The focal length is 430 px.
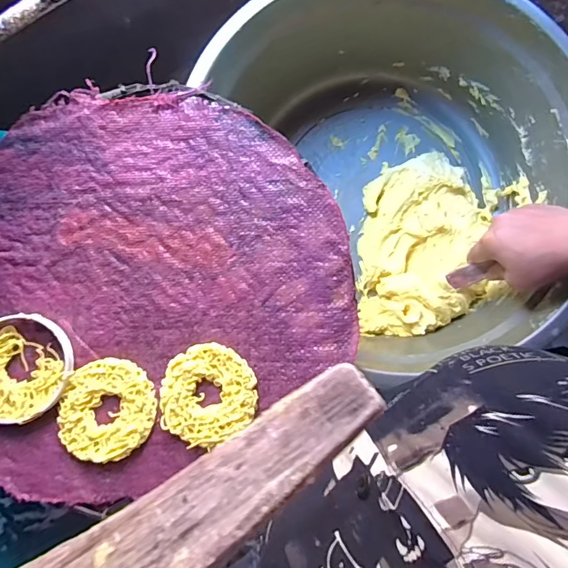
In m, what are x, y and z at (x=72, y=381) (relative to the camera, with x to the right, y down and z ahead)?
(-0.176, 0.077, 0.392)

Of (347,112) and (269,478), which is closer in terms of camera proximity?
(269,478)

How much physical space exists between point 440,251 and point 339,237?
0.203 m

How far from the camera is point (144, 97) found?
0.377m

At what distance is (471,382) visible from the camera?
278mm

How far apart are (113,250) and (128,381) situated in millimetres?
112

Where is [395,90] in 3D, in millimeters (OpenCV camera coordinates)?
(153, -267, 548)

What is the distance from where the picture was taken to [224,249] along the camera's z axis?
1.249ft

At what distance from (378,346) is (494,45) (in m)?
0.359

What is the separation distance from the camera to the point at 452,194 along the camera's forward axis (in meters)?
0.532

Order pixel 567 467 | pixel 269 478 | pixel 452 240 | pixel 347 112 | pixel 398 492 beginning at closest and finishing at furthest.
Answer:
pixel 269 478, pixel 567 467, pixel 398 492, pixel 452 240, pixel 347 112

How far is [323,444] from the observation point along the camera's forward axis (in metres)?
0.142

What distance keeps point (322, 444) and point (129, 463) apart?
0.298 metres

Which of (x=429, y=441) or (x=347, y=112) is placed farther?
(x=347, y=112)

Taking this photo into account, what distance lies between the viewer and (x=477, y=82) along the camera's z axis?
19.04 inches

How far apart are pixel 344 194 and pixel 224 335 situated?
268mm

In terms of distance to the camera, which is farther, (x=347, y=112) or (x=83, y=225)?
(x=347, y=112)

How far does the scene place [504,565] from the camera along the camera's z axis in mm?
210

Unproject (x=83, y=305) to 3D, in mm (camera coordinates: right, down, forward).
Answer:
(-174, 15, 397)

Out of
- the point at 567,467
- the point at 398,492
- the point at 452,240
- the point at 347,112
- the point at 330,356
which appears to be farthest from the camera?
the point at 347,112

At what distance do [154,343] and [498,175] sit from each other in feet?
1.500

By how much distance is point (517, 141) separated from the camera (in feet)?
1.581

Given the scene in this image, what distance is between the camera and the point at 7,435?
1.303ft
